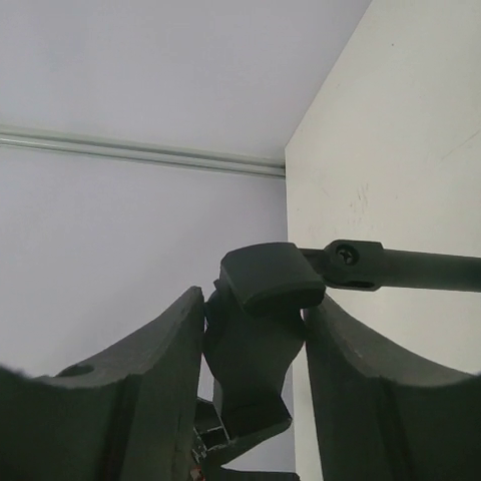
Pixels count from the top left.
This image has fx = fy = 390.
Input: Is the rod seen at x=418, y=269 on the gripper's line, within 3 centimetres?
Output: no
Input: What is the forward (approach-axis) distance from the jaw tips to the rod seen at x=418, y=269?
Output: 2.5 centimetres
